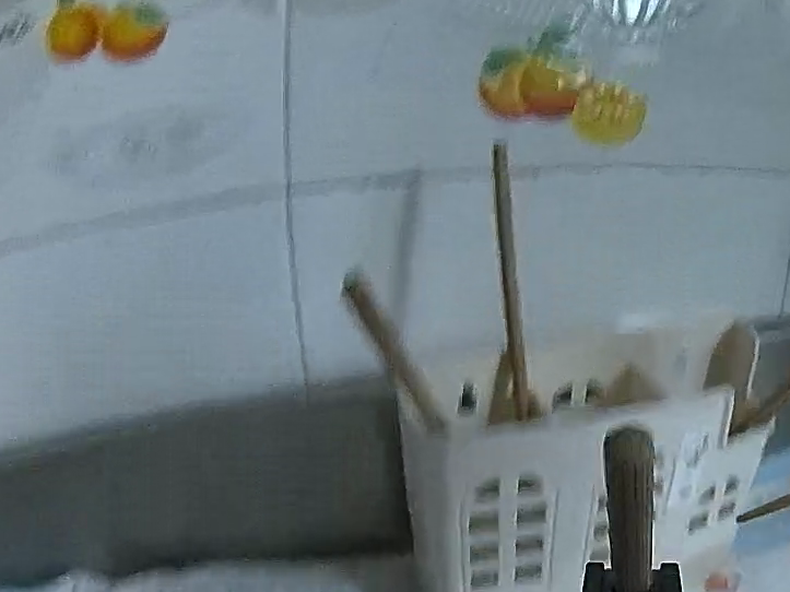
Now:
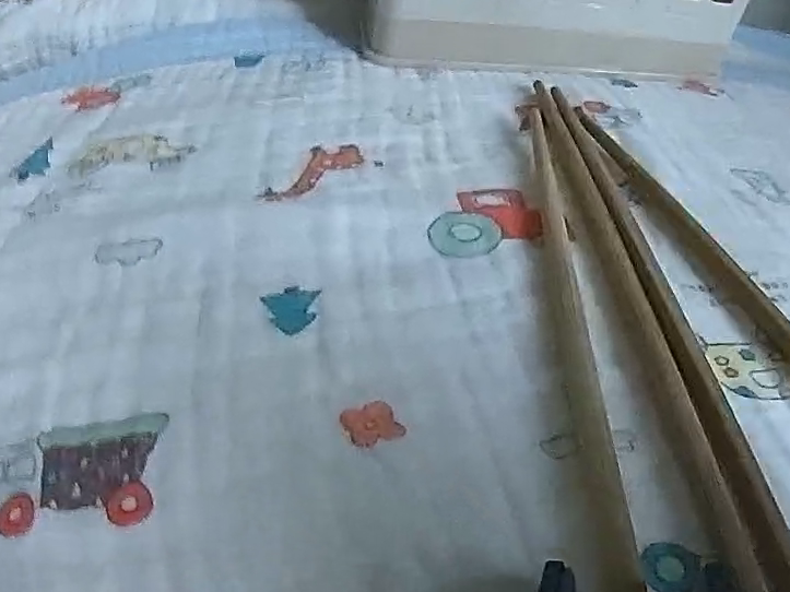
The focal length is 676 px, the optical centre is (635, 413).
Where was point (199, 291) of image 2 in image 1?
out of view
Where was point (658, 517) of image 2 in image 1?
out of view
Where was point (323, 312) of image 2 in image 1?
out of view
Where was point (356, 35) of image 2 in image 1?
out of view
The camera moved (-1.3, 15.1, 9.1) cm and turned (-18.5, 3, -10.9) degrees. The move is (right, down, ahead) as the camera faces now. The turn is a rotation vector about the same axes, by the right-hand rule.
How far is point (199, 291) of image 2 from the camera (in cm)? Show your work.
Match in image 1: out of view, so can't triangulate
Estimated depth ≈ 14.8 cm
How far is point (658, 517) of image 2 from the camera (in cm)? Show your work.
Match in image 1: out of view, so can't triangulate
Estimated depth ≈ 14.5 cm
